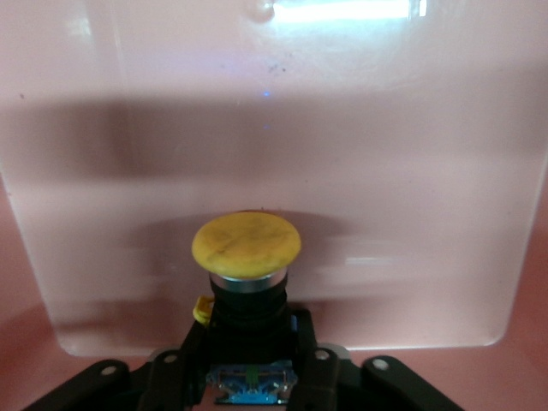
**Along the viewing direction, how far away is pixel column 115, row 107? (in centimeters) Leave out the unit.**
12.5

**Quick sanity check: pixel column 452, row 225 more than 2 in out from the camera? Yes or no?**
yes

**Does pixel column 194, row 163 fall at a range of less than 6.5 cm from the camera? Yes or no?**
no

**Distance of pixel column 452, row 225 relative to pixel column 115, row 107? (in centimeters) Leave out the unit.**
14.5

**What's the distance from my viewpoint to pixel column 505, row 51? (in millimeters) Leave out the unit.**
116

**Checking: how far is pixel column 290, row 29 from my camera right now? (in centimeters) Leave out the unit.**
11.5

